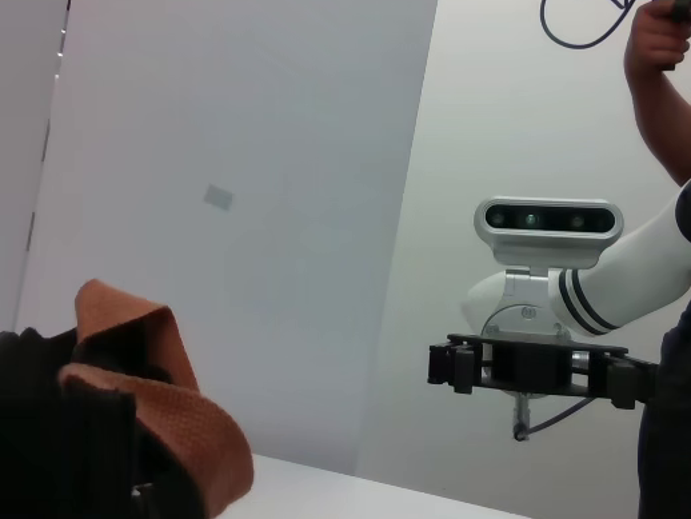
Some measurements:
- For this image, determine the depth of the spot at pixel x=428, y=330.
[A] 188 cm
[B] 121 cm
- A
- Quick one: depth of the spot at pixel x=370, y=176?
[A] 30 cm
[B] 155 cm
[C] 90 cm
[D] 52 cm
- C
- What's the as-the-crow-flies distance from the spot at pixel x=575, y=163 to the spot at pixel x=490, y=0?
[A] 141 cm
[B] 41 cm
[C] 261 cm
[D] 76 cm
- B
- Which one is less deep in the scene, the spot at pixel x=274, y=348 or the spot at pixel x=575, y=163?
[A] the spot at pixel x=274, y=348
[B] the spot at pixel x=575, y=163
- A
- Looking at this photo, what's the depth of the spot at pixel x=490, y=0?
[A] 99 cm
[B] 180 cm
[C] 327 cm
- B
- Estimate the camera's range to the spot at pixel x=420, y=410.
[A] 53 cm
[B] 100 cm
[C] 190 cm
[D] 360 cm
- C
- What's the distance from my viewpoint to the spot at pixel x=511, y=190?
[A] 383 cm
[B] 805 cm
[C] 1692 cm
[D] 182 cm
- D
